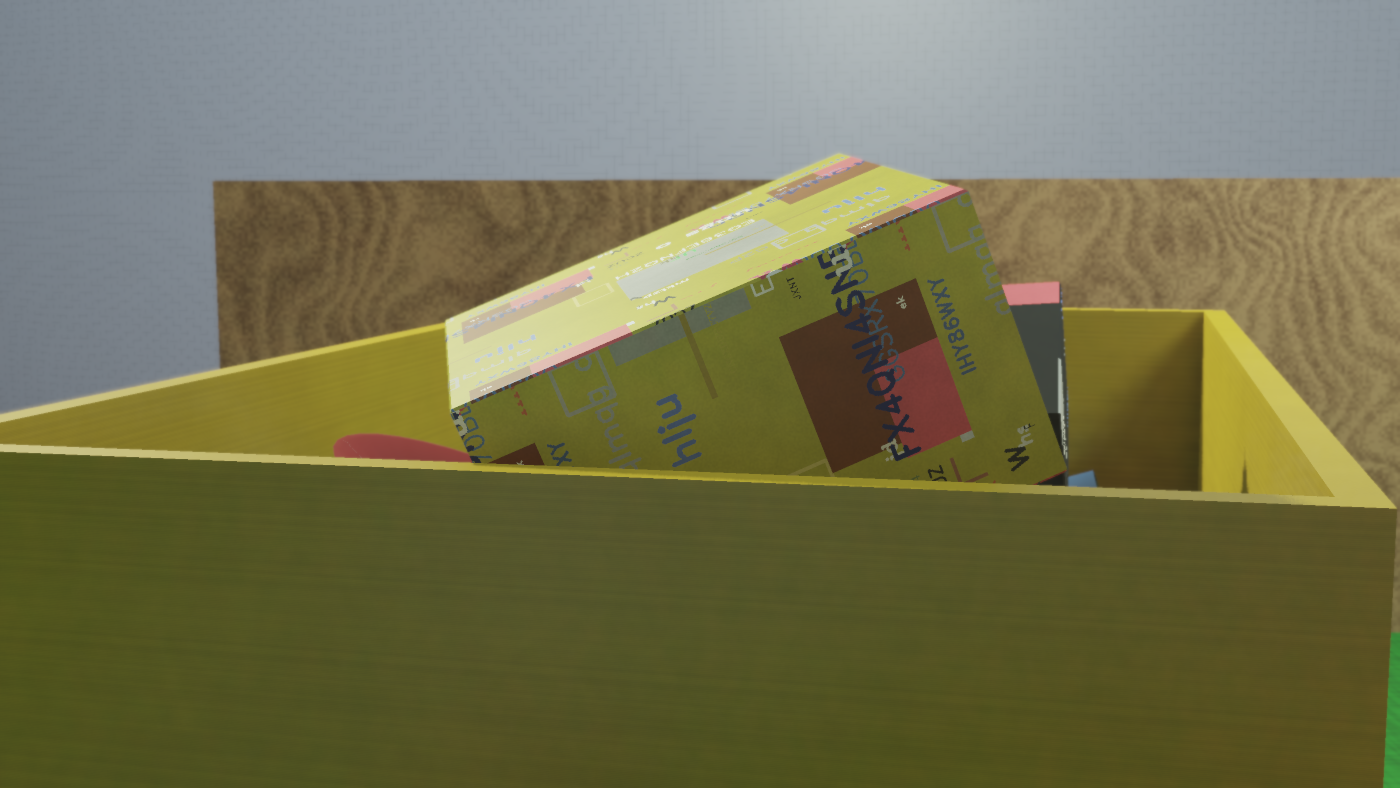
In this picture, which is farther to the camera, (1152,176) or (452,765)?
(1152,176)

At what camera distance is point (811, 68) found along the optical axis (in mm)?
3992

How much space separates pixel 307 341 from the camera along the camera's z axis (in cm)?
108.1

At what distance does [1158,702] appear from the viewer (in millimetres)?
384

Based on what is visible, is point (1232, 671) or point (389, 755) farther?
point (389, 755)

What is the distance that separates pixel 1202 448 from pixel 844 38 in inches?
124.83

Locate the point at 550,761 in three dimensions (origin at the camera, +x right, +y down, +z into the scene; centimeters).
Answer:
(-3.8, 9.3, 42.2)

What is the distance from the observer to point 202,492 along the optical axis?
0.437 m

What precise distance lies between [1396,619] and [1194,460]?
24.9cm

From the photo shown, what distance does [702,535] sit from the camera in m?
0.405

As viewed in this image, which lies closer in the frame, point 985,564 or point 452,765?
point 985,564

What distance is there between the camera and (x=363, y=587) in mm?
429

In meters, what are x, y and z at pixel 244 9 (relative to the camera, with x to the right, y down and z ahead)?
(-1.205, -1.017, 4.408)

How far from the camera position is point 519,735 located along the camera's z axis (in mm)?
423

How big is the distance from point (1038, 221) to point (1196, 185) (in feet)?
0.334

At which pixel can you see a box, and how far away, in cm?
[768,345], 44.9 cm

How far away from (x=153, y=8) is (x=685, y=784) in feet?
14.680

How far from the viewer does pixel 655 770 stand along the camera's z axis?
415mm
